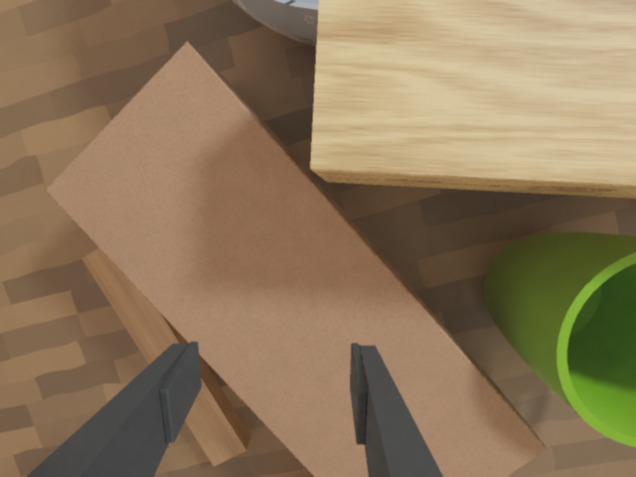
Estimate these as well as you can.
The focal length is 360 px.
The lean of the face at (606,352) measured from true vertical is 6 degrees.
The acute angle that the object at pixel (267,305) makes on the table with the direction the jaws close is 48 degrees.
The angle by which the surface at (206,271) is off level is 0 degrees.
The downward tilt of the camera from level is 82 degrees.
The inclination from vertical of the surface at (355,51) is 90 degrees.
